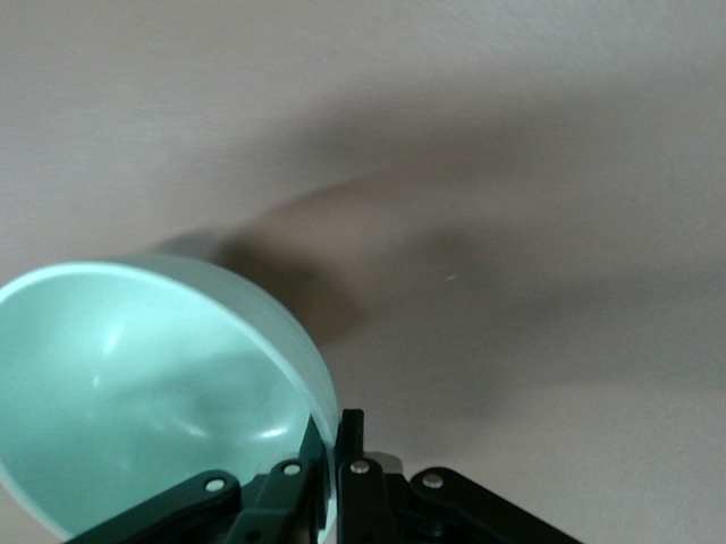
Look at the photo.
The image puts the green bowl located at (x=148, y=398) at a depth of 0.191 m.
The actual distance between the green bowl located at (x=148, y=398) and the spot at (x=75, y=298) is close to 0.056 m.
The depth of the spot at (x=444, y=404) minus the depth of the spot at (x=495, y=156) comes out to 0.048 m.
